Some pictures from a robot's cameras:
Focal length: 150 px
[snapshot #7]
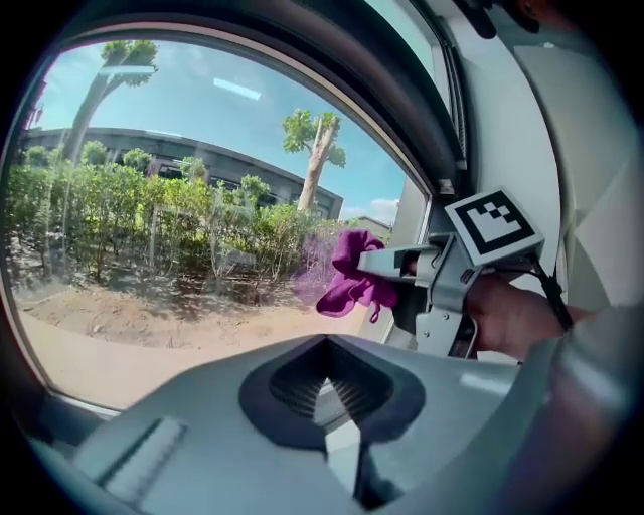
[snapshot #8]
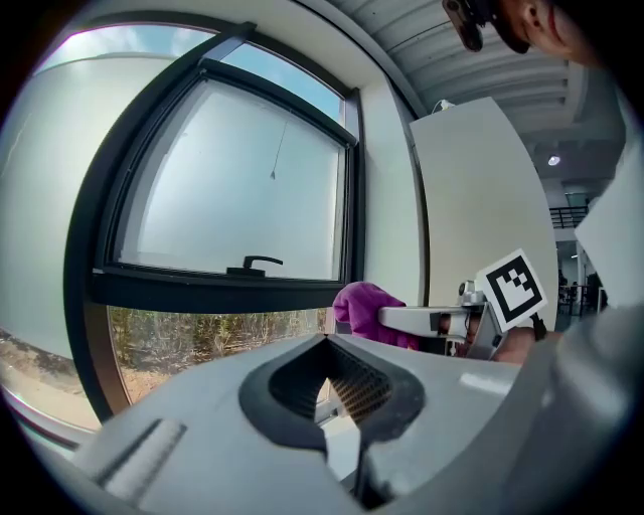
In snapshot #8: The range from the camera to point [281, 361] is 69mm.
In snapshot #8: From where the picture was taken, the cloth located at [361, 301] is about 190mm away.
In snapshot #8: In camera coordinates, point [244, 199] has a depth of 460mm.
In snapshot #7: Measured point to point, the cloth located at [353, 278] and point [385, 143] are 267mm apart.
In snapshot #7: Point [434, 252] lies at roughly 126mm from the camera.
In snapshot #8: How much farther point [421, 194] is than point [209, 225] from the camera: 143mm.
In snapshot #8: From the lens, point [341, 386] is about 87mm away.
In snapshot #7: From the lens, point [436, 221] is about 366mm away.
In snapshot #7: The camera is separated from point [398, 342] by 402mm.
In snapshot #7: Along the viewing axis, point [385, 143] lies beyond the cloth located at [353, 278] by 36mm.
